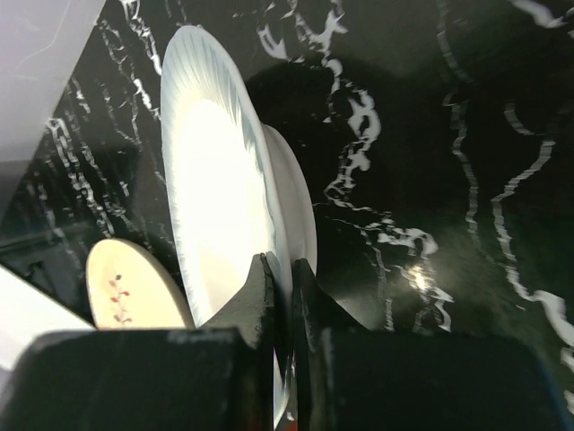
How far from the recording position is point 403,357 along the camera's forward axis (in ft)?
0.10

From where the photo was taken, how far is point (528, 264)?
0.16 metres

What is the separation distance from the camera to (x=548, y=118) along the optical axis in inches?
5.62

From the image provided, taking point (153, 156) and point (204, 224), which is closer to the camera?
point (204, 224)

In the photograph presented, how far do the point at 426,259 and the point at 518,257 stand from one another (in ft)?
0.14

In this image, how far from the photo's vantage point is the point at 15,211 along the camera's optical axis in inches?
23.00

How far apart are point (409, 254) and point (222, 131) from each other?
0.399 ft

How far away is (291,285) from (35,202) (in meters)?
0.56

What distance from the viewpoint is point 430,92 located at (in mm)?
166

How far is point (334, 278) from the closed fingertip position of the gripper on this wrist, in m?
0.09

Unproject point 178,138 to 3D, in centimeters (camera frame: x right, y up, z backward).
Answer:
(-6.8, 4.9, -21.2)

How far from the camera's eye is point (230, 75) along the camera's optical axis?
150 mm

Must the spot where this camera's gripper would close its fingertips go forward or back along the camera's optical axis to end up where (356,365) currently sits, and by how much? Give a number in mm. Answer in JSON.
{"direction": "back", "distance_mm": 112}

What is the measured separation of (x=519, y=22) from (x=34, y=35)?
0.36 metres

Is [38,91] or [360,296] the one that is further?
[38,91]

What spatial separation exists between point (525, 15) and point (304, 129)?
11.6 cm

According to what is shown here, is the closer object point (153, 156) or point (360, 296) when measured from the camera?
point (360, 296)

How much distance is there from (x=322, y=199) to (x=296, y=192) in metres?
0.06

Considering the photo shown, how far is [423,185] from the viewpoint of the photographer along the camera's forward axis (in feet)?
0.59

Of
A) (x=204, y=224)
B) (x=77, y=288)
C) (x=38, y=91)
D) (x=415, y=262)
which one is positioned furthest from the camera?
(x=77, y=288)

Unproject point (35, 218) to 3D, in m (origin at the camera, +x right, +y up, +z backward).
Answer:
(-0.394, 0.001, -0.537)

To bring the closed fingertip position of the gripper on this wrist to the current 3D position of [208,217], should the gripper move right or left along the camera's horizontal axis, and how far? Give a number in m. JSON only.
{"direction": "left", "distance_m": 0.054}

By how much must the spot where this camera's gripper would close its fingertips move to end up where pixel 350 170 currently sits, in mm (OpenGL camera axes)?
(36, 48, -52)

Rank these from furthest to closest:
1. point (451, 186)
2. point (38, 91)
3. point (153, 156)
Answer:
1. point (38, 91)
2. point (153, 156)
3. point (451, 186)

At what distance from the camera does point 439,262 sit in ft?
0.61

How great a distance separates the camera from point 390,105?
0.586ft

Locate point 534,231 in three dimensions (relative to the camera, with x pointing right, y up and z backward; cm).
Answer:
(10.9, -0.5, -15.6)
